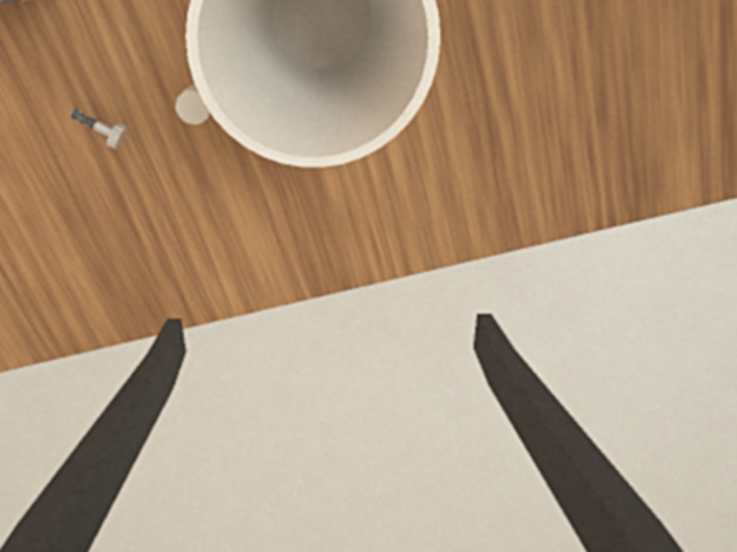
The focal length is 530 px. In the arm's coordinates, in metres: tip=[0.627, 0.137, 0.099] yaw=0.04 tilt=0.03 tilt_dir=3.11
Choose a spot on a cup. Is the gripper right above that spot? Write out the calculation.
Cup: pixel (312, 35)
Where the gripper would land: (331, 206)
Offset right in the picture ≈ -0.007 m
Offset up in the picture ≈ 0.084 m
Picture right, in the arm's axes = (cos(yaw), sin(yaw)) = (cos(0.04), sin(0.04)) = (0.999, 0.040)
Picture up, in the arm's axes = (-sin(yaw), cos(yaw)) = (-0.040, 0.999)
Move = offset right * picture right + offset up * picture up = -0.007 * (0.999, 0.040) + 0.084 * (-0.040, 0.999) = (-0.010, 0.084) m
New position = tip + move = (0.627, 0.137) + (-0.010, 0.084) = (0.617, 0.221) m
Length of the move = sqrt((-0.010)^2 + 0.084^2) = 0.085 m
Lined up (within 0.02 m)? 0.085 >= 0.02, so no
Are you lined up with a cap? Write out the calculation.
Cap: pixel (191, 106)
Where the gripper would land: (331, 206)
Offset right in the picture ≈ -0.060 m
Offset up in the picture ≈ 0.057 m
Picture right, in the arm's axes = (cos(yaw), sin(yaw)) = (cos(0.04), sin(0.04)) = (0.999, 0.040)
Picture up, in the arm's axes = (-sin(yaw), cos(yaw)) = (-0.040, 0.999)
Move = offset right * picture right + offset up * picture up = -0.060 * (0.999, 0.040) + 0.057 * (-0.040, 0.999) = (-0.062, 0.055) m
New position = tip + move = (0.627, 0.137) + (-0.062, 0.055) = (0.565, 0.192) m
Length of the move = sqrt((-0.062)^2 + 0.055^2) = 0.083 m
Lined up (within 0.02 m)? 0.083 >= 0.02, so no
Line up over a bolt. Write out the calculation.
Bolt: pixel (102, 128)
Where the gripper would land: (331, 206)
Offset right in the picture ≈ -0.106 m
Offset up in the picture ≈ 0.045 m
Picture right, in the arm's axes = (cos(yaw), sin(yaw)) = (cos(0.04), sin(0.04)) = (0.999, 0.040)
Picture up, in the arm's axes = (-sin(yaw), cos(yaw)) = (-0.040, 0.999)
Move = offset right * picture right + offset up * picture up = -0.106 * (0.999, 0.040) + 0.045 * (-0.040, 0.999) = (-0.108, 0.041) m
New position = tip + move = (0.627, 0.137) + (-0.108, 0.041) = (0.519, 0.178) m
Length of the move = sqrt((-0.108)^2 + 0.041^2) = 0.116 m
Lined up before moving (within 0.02 m)? 0.116 >= 0.02, so no
